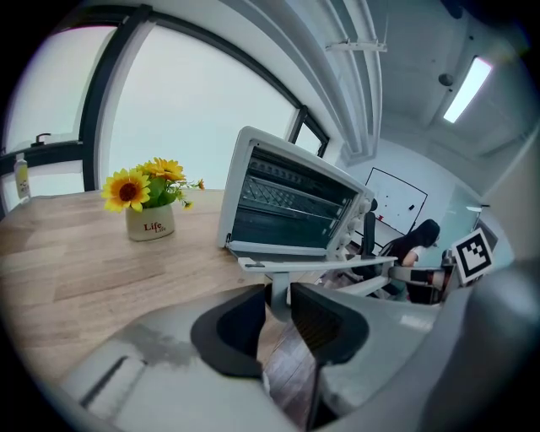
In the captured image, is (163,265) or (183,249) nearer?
(163,265)

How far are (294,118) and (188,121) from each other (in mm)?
1148

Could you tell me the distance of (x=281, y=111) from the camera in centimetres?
112.2

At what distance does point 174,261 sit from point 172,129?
0.909m

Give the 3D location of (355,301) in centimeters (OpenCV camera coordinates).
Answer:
(5.0, 5.1, 6.0)

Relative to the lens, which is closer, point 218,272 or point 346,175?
point 218,272

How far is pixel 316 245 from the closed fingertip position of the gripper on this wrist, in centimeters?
32.3

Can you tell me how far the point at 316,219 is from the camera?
35.4 cm

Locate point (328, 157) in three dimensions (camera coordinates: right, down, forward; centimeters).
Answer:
(96.3, -103.1, 193.7)

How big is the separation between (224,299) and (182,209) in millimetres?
432

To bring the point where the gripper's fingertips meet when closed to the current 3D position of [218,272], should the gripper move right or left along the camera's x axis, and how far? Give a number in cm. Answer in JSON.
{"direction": "left", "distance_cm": 11.5}

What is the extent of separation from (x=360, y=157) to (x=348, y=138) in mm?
690

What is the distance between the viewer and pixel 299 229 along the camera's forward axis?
1.136 feet

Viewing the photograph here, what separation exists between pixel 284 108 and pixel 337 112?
744 mm

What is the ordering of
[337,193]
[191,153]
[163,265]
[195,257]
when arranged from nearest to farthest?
[163,265] < [195,257] < [337,193] < [191,153]

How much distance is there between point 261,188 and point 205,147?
891 mm

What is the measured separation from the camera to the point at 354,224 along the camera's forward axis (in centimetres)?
35.2

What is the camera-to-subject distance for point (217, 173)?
3.288ft

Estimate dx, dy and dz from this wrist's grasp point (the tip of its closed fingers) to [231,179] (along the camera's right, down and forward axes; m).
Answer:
(-0.078, -0.121, 0.100)

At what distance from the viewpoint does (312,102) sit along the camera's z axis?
1.050 metres

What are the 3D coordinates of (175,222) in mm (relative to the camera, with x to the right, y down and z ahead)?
(-279, 13, 317)

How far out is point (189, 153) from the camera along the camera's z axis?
77.1 centimetres

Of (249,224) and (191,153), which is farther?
(191,153)

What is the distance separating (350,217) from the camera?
13.75 inches

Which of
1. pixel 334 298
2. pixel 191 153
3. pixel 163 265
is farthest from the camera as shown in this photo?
pixel 191 153

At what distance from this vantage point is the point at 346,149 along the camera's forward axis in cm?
205.5

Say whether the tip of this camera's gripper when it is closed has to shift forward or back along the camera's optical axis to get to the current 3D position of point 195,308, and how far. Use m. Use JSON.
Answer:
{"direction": "back", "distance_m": 0.053}
